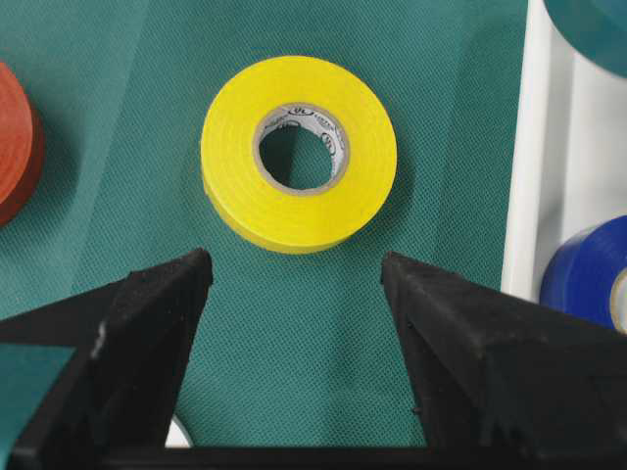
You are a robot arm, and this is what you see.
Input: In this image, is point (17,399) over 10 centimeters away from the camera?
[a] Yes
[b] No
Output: b
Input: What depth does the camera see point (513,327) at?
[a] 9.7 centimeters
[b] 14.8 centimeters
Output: a
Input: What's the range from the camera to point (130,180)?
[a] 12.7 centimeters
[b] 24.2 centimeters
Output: b
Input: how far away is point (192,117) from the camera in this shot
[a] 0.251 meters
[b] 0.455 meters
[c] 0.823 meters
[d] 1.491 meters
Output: a
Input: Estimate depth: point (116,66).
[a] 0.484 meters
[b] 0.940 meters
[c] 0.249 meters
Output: c
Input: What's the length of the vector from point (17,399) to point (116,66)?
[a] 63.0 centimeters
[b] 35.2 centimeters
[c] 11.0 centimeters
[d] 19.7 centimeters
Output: d
